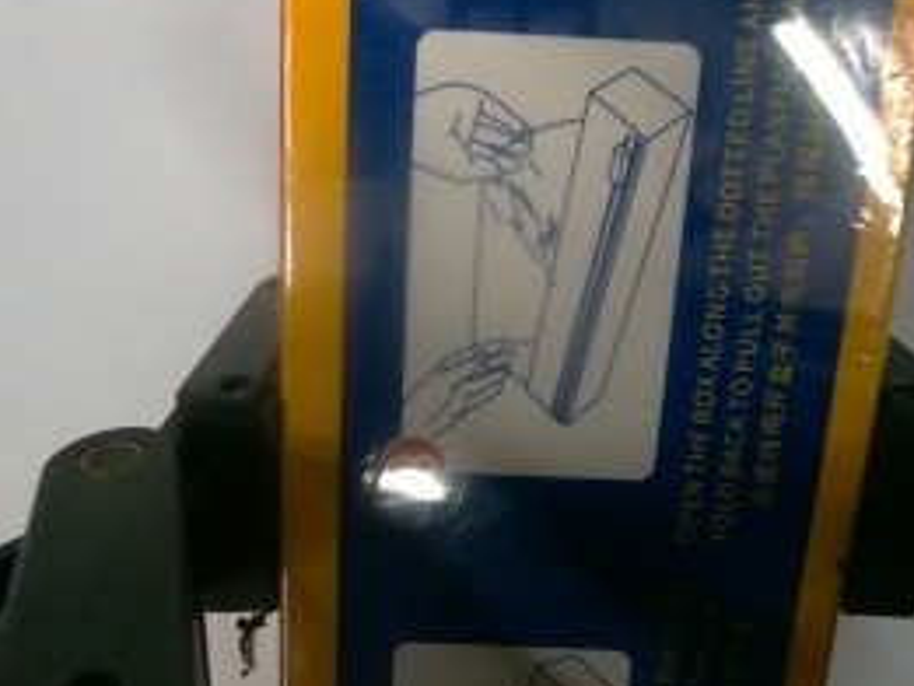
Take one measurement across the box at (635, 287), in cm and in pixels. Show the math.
Actual size: about 5.2 cm
Edges: (285, 287), (891, 287)
Apparent size = 891 - 285 = 606 px
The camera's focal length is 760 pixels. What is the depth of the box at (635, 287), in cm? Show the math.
Distance from the camera = focal length * actual size / apparent size = 760 * 5.2 / 606 = 6.5 cm
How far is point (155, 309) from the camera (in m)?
0.131
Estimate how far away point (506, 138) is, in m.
0.063
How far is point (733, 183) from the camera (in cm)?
6.3
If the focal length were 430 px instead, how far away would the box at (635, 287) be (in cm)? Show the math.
Distance from the camera = focal length * actual size / apparent size = 430 * 5.2 / 606 = 3.7 cm
